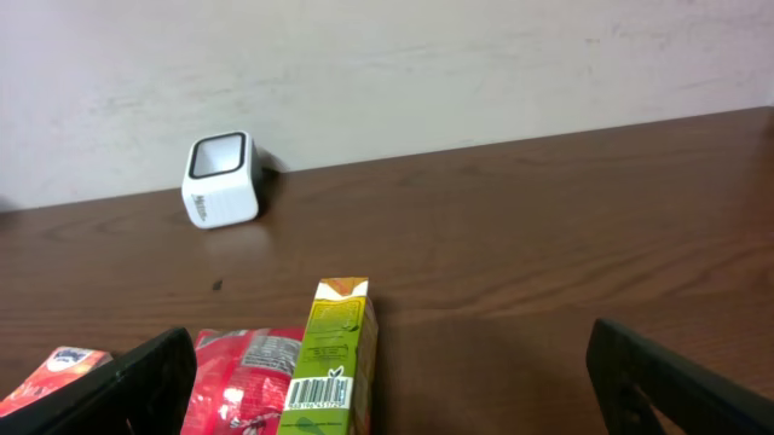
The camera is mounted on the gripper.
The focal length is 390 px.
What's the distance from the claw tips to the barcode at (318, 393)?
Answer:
14.0 centimetres
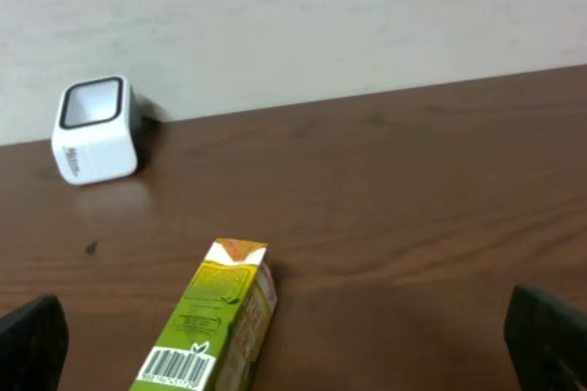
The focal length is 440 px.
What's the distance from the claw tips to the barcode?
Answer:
14.7 centimetres
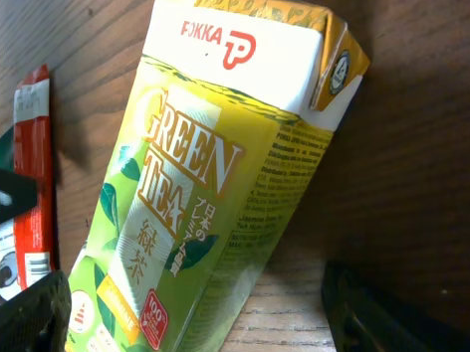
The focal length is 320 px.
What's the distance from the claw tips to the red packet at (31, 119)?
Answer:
16.3 centimetres
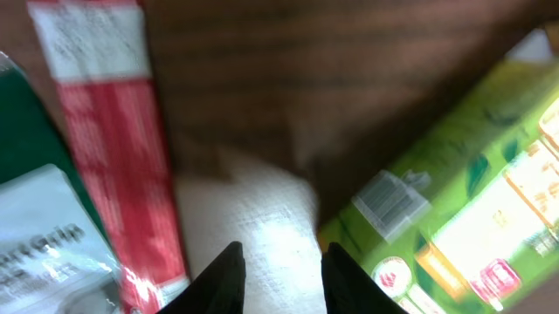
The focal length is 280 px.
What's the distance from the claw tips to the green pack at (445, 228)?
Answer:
5.7 centimetres
